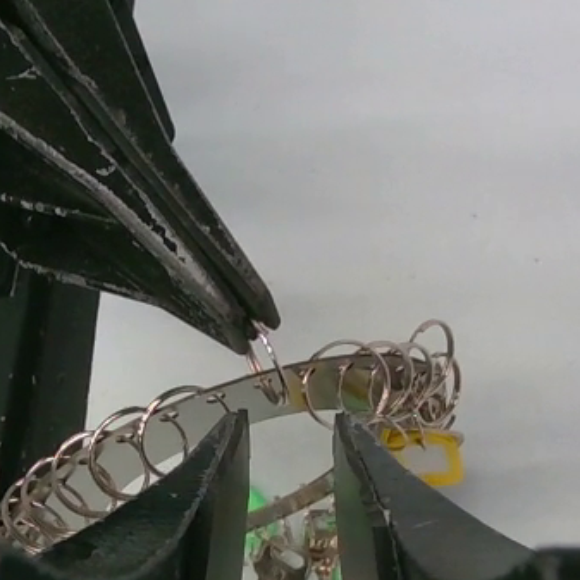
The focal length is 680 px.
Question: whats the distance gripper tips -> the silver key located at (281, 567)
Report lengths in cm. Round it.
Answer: 16

